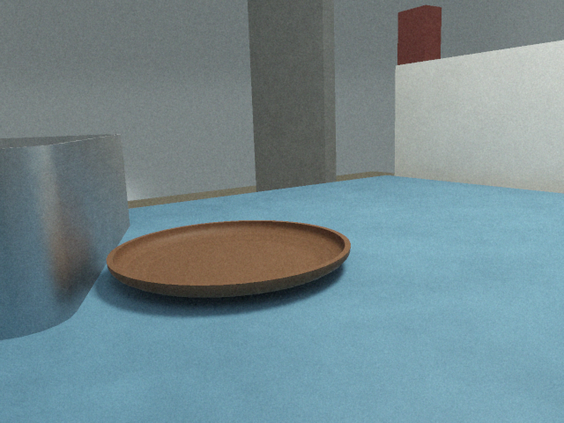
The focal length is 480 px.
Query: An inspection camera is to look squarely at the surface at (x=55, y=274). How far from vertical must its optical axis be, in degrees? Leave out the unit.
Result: 90
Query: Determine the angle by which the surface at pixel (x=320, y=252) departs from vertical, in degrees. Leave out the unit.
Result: 74
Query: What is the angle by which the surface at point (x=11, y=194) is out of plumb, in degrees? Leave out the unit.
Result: 0
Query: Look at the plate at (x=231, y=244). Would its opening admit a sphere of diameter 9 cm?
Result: yes
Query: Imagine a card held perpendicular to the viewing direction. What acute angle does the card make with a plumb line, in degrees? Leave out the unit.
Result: 11
